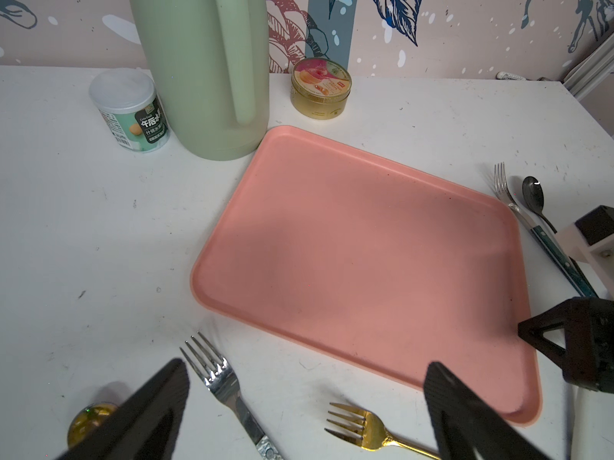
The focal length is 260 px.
Operator: Which lies at a shorter distance from the camera: pixel column 70, row 103 or pixel column 326, row 386? Use a full sentence.
Robot: Between pixel column 326, row 386 and pixel column 70, row 103, the nearer to the camera turns out to be pixel column 326, row 386.
Operator: Say the depth of pixel column 416, row 413. (Unit: centimetres) Tell me briefly.
Robot: Pixel column 416, row 413 sits 25.3cm from the camera.
Operator: What's the range from the camera to pixel column 132, row 332 (centimetres)? Tell me briefly.
Robot: The scene depth at pixel column 132, row 332 is 25.2cm.
Operator: Give me the depth of pixel column 68, row 98. (Unit: centimetres) Use a full sentence.
Robot: As far as I can tell, pixel column 68, row 98 is 37.1cm from the camera.
Operator: What's the depth to pixel column 142, row 431 (centimetres)? Use a full sentence.
Robot: Pixel column 142, row 431 has a depth from the camera of 7.2cm.
Operator: how far away is pixel column 520, row 53 from the camera in this shot
(Unit: centimetres) Tell me briefly.
Robot: The scene depth at pixel column 520, row 53 is 54.8cm.
